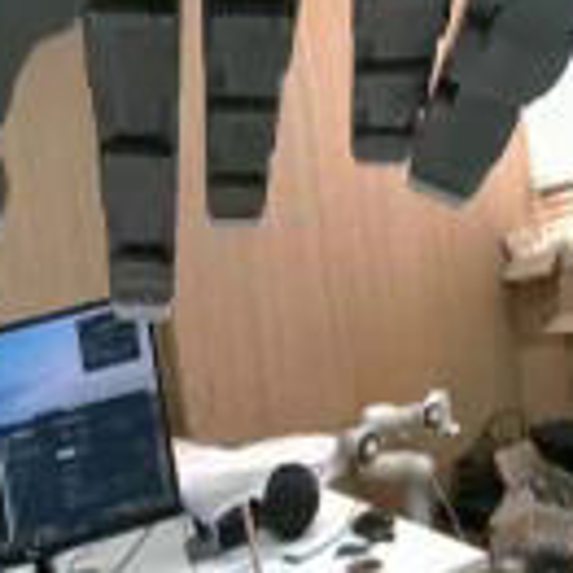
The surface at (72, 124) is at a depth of 110.8 inches.
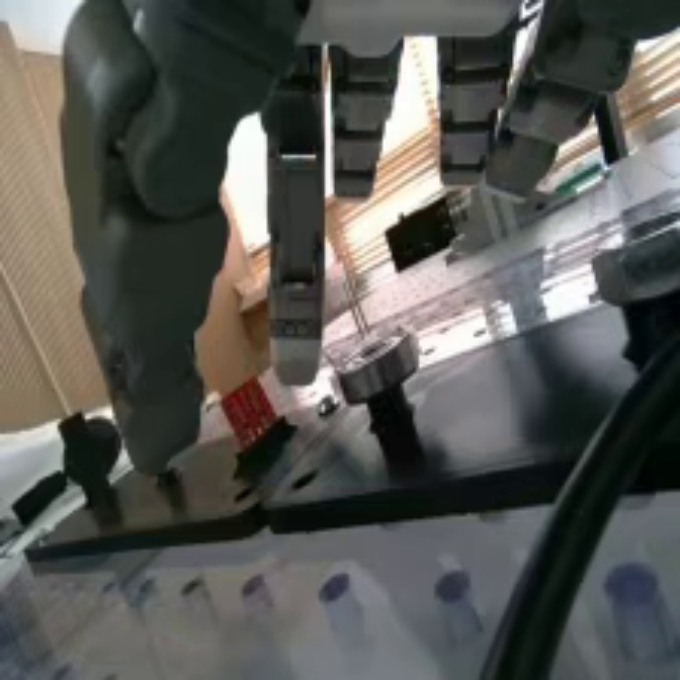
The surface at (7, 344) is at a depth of 83.8 inches.
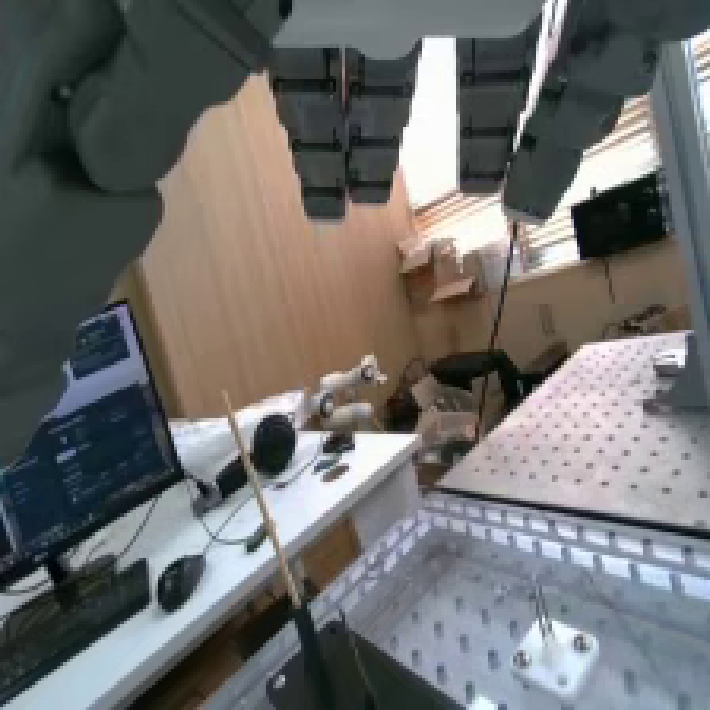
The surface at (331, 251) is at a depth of 126.9 inches.
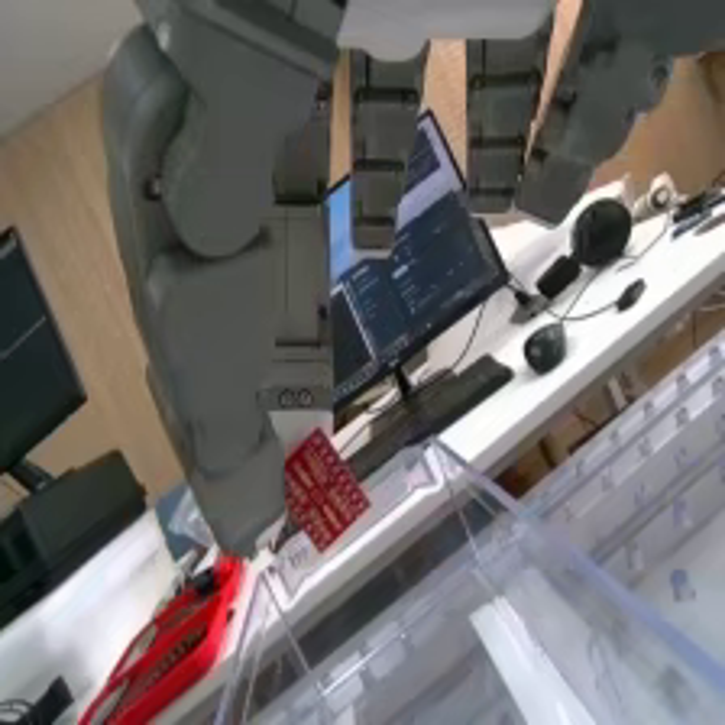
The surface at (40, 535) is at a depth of 32.3 inches.
